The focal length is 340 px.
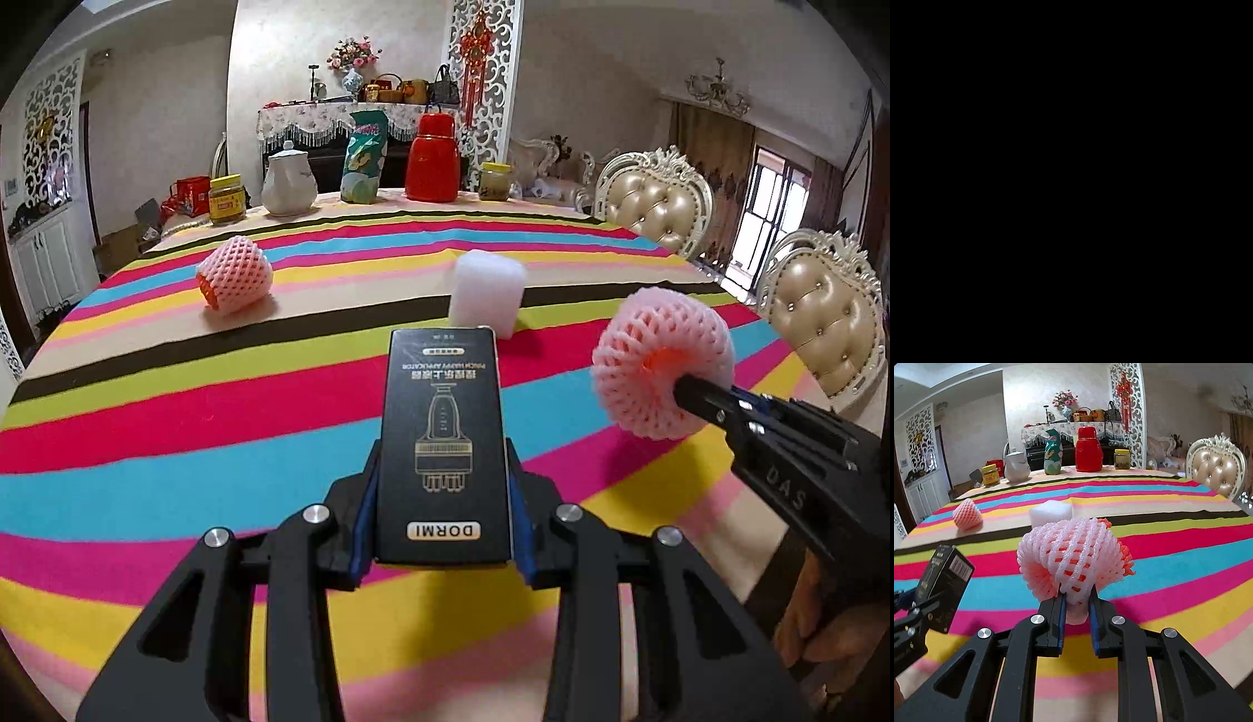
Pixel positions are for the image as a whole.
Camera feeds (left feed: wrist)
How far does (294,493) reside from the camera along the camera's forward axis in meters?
0.169

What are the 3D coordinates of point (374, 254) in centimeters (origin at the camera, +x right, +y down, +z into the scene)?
(-9.9, -15.6, 46.1)

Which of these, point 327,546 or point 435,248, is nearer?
point 327,546

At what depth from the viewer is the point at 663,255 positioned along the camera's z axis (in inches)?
27.38

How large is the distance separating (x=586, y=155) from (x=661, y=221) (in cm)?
310.7

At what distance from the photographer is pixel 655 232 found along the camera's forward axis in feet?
3.506

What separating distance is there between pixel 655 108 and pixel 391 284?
6006mm

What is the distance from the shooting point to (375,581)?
137 mm

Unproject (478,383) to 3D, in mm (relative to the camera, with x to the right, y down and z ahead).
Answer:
(12, 6, 114)

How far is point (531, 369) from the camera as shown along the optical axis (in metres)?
0.282

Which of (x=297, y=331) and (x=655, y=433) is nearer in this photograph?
(x=655, y=433)

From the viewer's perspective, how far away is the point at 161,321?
29.3 centimetres

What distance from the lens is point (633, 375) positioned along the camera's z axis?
0.509ft

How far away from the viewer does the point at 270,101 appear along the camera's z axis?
1.694 m

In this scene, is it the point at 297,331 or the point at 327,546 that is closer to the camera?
the point at 327,546

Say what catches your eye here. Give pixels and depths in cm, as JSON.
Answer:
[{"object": "green bag", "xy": [365, 157], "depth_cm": 67.5}, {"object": "white jug", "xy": [290, 180], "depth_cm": 57.5}, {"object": "white foam block", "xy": [487, 292], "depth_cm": 28.1}, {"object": "black DORMI box", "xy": [445, 435], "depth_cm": 10.4}, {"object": "striped tablecloth", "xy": [167, 422], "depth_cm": 19.2}, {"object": "yellow-lidded jar", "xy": [226, 200], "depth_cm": 57.3}]

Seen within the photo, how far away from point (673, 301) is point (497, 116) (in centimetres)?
256.4

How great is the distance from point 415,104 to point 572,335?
104.36 inches
